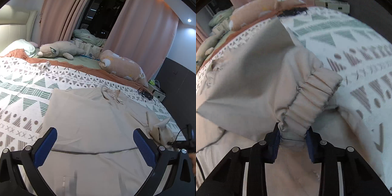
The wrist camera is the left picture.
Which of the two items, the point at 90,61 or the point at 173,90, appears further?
the point at 173,90

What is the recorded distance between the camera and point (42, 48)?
71.6 centimetres

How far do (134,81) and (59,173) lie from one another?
3.255 feet

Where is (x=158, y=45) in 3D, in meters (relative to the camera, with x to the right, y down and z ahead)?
(1.107, -0.957, 1.221)

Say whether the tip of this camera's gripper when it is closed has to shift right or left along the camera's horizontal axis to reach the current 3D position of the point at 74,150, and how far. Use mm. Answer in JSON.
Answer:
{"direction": "left", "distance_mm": 53}

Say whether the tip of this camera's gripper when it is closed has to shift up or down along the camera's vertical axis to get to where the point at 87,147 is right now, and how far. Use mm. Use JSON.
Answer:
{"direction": "down", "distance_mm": 94}

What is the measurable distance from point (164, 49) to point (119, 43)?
941mm

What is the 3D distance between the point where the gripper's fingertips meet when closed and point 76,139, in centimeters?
14.2

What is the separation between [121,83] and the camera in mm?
765

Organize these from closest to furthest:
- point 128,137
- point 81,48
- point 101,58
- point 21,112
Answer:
point 21,112
point 128,137
point 101,58
point 81,48

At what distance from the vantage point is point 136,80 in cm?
96.3

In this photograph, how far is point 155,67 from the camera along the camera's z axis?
1.42 m

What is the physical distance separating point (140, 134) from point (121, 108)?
1.252 ft

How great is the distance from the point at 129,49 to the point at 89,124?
55.22 inches

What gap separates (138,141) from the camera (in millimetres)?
93

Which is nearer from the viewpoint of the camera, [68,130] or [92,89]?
[68,130]

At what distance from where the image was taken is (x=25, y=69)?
0.44 m

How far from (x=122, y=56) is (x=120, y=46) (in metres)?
0.17

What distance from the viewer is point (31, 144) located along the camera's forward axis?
172 mm

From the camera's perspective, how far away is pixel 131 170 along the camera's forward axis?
0.654 feet

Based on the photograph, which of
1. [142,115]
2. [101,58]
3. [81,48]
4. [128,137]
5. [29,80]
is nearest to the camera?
[128,137]

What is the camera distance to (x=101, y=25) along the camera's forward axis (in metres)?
1.49

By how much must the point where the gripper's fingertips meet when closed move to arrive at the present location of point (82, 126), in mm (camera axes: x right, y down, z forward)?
(-44, 50, 157)

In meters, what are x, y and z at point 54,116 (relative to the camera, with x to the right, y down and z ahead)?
(-0.140, 0.061, 0.273)

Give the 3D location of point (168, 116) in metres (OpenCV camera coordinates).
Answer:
(0.619, 0.152, 0.633)

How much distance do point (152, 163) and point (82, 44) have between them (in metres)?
1.48

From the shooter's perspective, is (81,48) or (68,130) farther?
(81,48)
